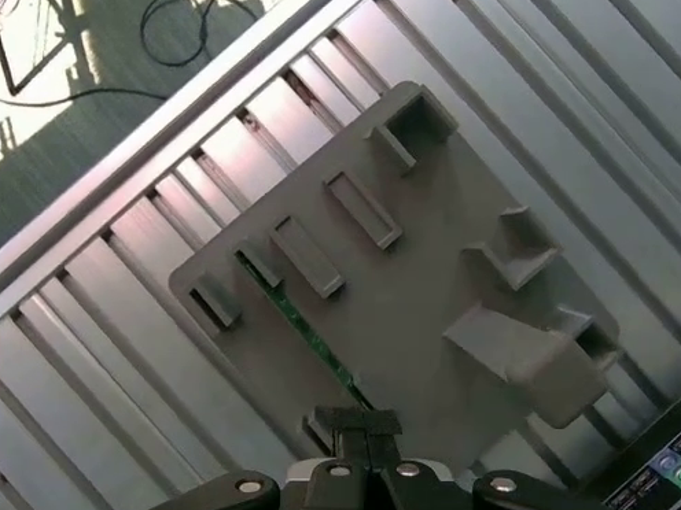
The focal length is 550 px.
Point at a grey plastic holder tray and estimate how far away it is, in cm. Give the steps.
Location: (390, 248)
Endpoints: (287, 178), (501, 435)
Size in the image = sqrt((501 - 287)**2 + (435 - 178)**2) = 334 px
Real size ~ 21.5 cm
Distance = focal length * real size / size in the image = 550 * 21.5 / 334 = 35.4 cm
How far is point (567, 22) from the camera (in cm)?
35.9
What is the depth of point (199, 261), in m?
0.348
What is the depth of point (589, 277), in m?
0.354
